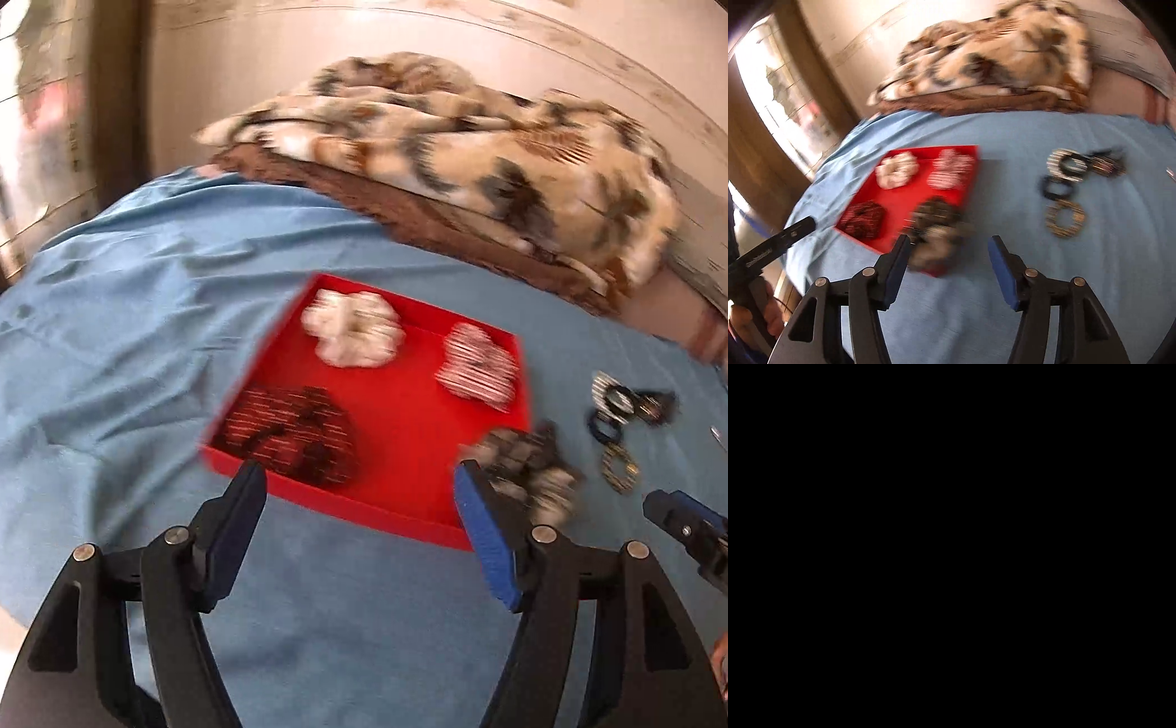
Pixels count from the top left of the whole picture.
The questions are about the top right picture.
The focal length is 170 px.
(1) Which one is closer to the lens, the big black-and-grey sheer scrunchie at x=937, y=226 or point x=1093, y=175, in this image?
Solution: That's the big black-and-grey sheer scrunchie at x=937, y=226.
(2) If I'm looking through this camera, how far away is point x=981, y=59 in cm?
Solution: It's roughly 34.3 cm from the lens.
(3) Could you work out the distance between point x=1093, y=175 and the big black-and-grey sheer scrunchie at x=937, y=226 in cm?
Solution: Estimated: 27.2 cm.
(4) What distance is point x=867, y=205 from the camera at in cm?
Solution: I'd say 29.8 cm.
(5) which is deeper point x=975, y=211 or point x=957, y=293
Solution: point x=975, y=211
